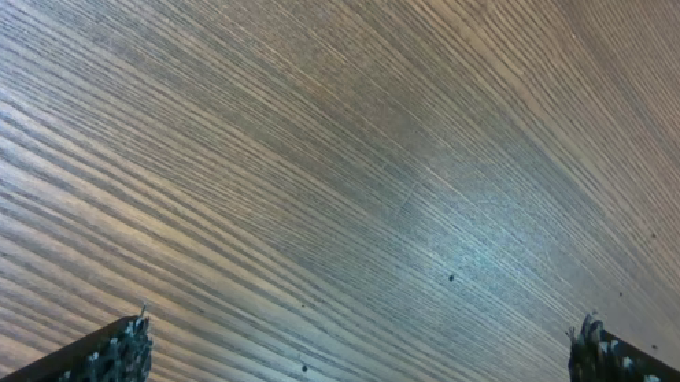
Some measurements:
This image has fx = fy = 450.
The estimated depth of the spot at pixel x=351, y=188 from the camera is 8 in.
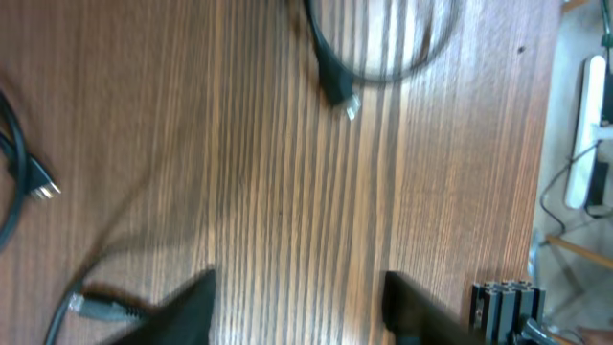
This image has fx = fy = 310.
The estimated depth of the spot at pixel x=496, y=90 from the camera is 10 in.
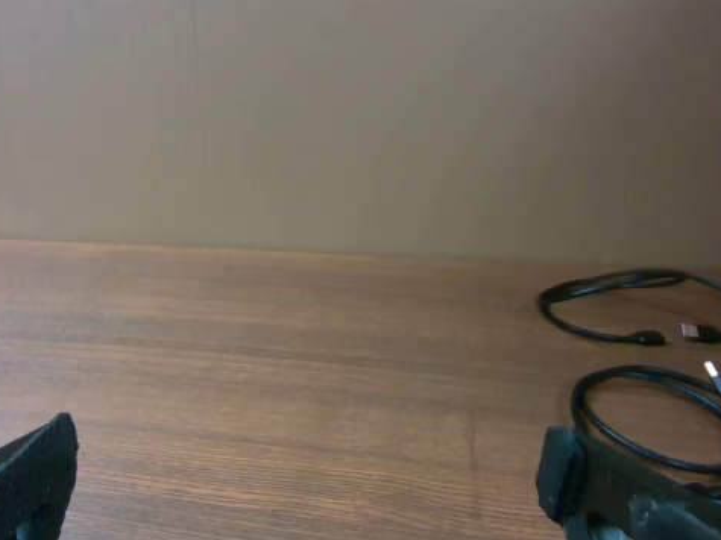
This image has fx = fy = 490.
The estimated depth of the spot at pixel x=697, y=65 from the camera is 21 in.
